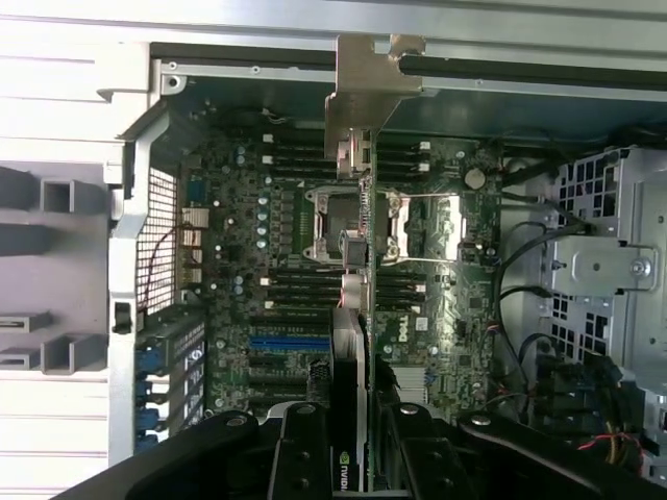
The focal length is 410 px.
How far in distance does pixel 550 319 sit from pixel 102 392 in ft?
1.54

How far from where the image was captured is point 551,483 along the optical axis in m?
0.08

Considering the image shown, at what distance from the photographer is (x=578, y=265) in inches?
12.94

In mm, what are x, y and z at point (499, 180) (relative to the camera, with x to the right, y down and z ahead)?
(166, -74, 406)

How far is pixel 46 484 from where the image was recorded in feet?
1.37

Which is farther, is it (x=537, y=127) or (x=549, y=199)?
(x=549, y=199)

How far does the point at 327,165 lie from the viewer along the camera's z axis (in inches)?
15.59

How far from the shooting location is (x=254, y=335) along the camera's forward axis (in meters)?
0.40

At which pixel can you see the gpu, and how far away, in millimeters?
[360,261], 154 millimeters

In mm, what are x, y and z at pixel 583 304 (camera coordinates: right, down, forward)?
(229, 46, 372)

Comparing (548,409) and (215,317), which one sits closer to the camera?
(548,409)

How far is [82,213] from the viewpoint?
1.250ft

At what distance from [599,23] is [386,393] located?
47.6 centimetres

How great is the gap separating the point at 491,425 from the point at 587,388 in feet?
0.96

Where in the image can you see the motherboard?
[241, 240]

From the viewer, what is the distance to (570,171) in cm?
39.9

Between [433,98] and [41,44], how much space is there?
1.284 feet

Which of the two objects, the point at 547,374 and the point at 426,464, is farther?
the point at 547,374

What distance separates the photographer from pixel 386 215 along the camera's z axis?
0.40m
